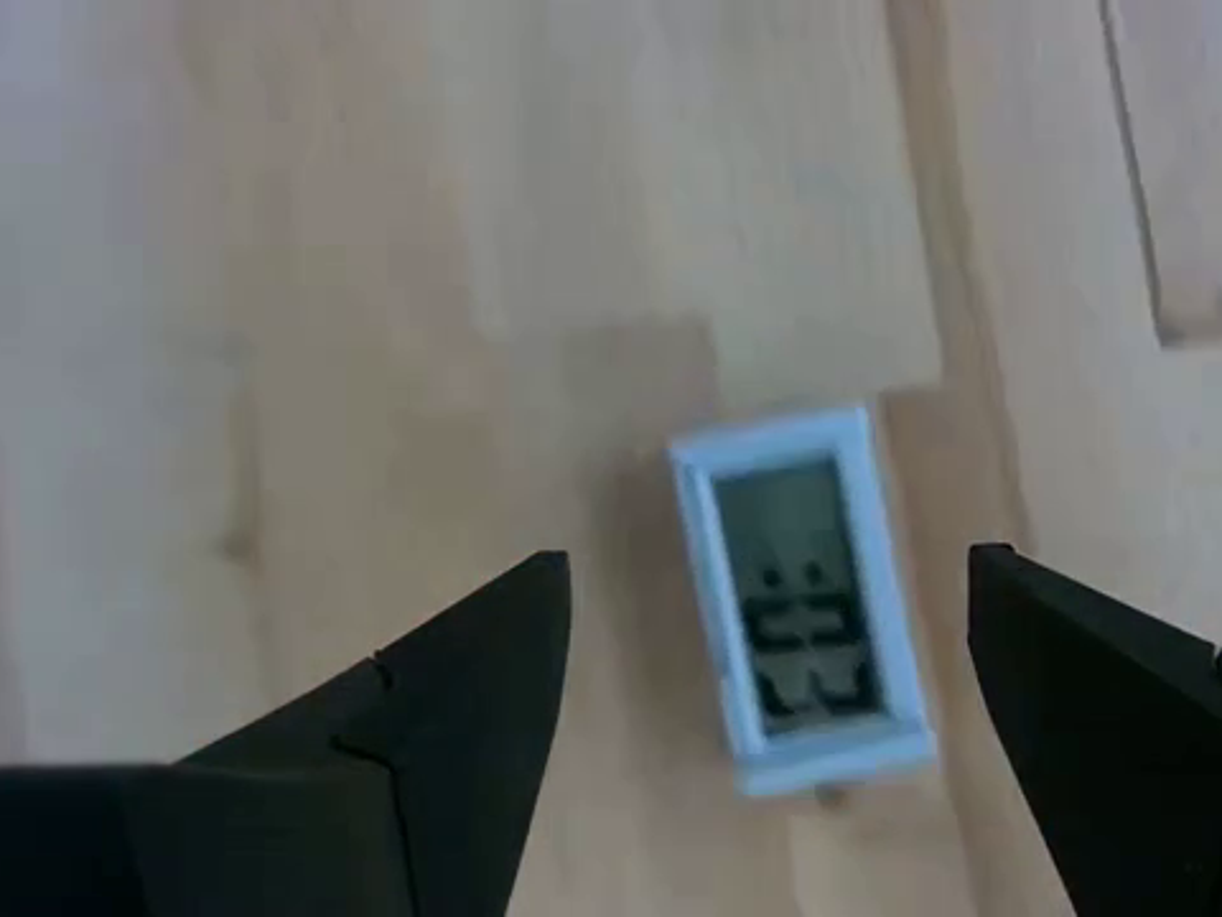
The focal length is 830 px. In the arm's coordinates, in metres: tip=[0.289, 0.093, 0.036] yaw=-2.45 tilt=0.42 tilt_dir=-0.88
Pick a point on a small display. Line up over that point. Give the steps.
Small display: at (790, 548)
Going straight down, the gripper lands at: (766, 566)
Offset right in the picture ≈ 0.005 m
Offset up in the picture ≈ 0.003 m
Picture right, in the arm's axes = (cos(yaw), sin(yaw)) = (cos(-2.45), sin(-2.45)) = (-0.770, -0.638)
Picture up, in the arm's axes = (-sin(yaw), cos(yaw)) = (0.638, -0.770)
Move = offset right * picture right + offset up * picture up = 0.005 * (-0.770, -0.638) + 0.003 * (0.638, -0.770) = (-0.002, -0.005) m
Goal = tip + move = (0.289, 0.093) + (-0.002, -0.005) = (0.287, 0.088) m
Length of the move = sqrt((-0.002)^2 + (-0.005)^2) = 0.005 m
Already lined up (within 0.02 m)? 0.005 < 0.02, so yes
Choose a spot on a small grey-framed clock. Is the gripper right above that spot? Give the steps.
Small grey-framed clock: at (777, 480)
Going straight down, the gripper lands at: (766, 566)
Offset right in the picture ≈ 0.002 m
Offset up in the picture ≈ 0.015 m
Picture right, in the arm's axes = (cos(yaw), sin(yaw)) = (cos(-2.45), sin(-2.45)) = (-0.770, -0.638)
Picture up, in the arm's axes = (-sin(yaw), cos(yaw)) = (0.638, -0.770)
Move = offset right * picture right + offset up * picture up = 0.002 * (-0.770, -0.638) + 0.015 * (0.638, -0.770) = (0.008, -0.013) m
Goal = tip + move = (0.289, 0.093) + (0.008, -0.013) = (0.297, 0.080) m
Length of the move = sqrt(0.008^2 + (-0.013)^2) = 0.015 m
Lined up (within 0.02 m)? 0.015 < 0.02, so yes
